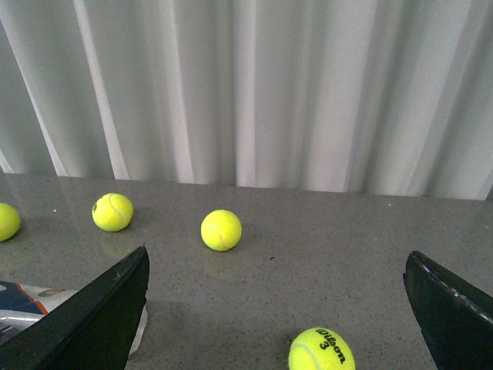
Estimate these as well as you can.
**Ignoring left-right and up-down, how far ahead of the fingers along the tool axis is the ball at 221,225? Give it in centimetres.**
32.4 cm

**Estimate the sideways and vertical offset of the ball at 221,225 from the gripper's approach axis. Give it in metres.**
left by 0.050 m, then down by 0.230 m

